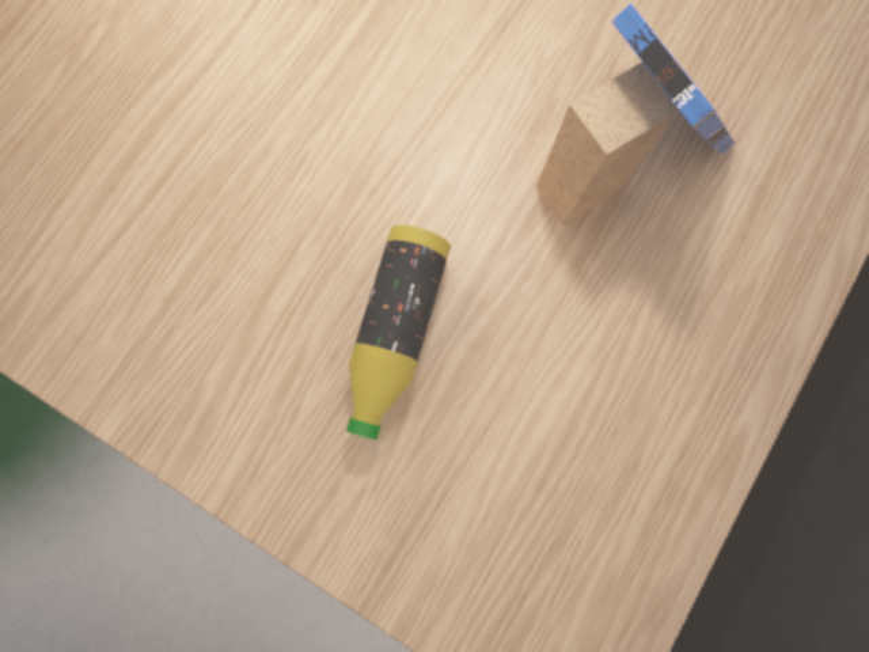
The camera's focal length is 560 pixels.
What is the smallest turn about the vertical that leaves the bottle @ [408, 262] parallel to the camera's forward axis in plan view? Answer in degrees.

17

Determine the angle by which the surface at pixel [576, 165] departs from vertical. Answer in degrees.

0

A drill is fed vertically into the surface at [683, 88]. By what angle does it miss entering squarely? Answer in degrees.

37

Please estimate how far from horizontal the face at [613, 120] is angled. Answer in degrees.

0

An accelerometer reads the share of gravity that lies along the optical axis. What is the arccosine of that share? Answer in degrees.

10

